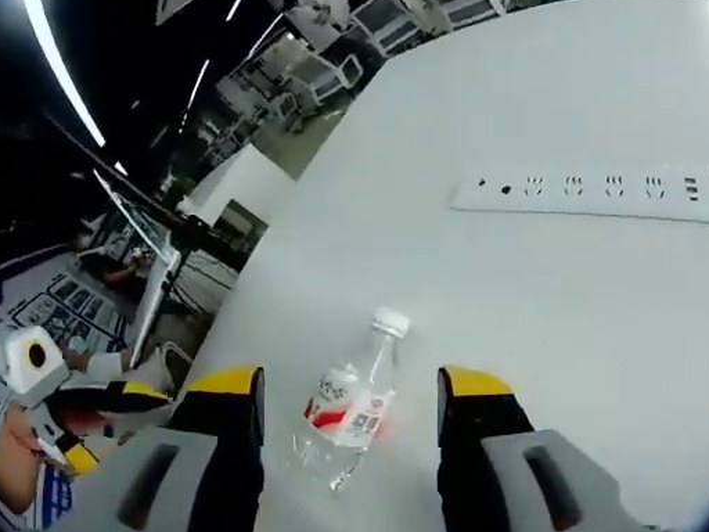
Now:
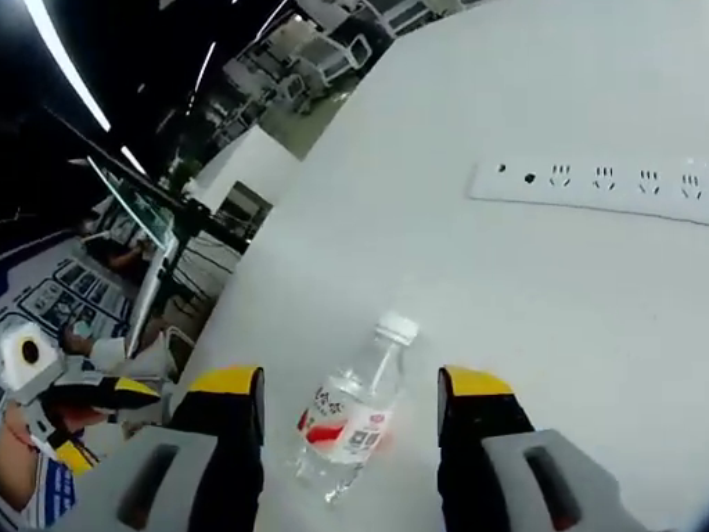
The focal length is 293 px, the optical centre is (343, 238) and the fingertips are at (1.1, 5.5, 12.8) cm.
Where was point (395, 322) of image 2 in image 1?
[388, 316]
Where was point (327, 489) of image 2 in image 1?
[331, 476]
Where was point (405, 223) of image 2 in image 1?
[395, 235]
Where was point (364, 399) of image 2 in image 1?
[364, 386]
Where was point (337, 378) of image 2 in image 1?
[338, 371]
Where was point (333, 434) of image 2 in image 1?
[337, 417]
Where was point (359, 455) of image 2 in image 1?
[361, 438]
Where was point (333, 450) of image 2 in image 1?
[337, 433]
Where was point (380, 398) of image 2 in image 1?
[378, 386]
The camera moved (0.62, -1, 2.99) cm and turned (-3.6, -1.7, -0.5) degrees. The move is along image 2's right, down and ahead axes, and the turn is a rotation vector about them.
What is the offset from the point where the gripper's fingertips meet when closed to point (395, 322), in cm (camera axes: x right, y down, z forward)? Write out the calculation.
Match in image 1: (388, 316)
Lens distortion: small
With the camera's turn undone = (388, 316) rotated by (3.6, 1.7, 0.5) degrees = (396, 297)
Disparity in y = 297 - 322 = -25 px
Pixels from centre = 297 - 238 = 59 px
Depth = (focal length * move down - pixels from centre * move ahead) / disparity = (293 * (-1) - 59 * 2.99) / (-25) = (-293 - 176.41) / (-25) = -469.41 / (-25) = 18.8 cm
Right of the camera: about 3.4 cm
Down from the camera: about 5.6 cm
Offset = (right, down, depth) - fingertips = (3.4, 5.6, 18.8) - (1.1, 5.5, 12.8) = (2.3, 0.1, 6.0) cm
Between the fingers? no
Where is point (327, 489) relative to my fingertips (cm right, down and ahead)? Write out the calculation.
Match in image 1: (331, 476)
Lens distortion: too large to triangulate
Depth by eye: about 15.8 cm
Right of the camera: about -1.2 cm
Down from the camera: about 18.8 cm
Offset = (right, down, depth) - fingertips = (-1.2, 18.8, 15.8) - (1.1, 5.5, 12.8) = (-2.3, 13.3, 3.0) cm
Between the fingers? no
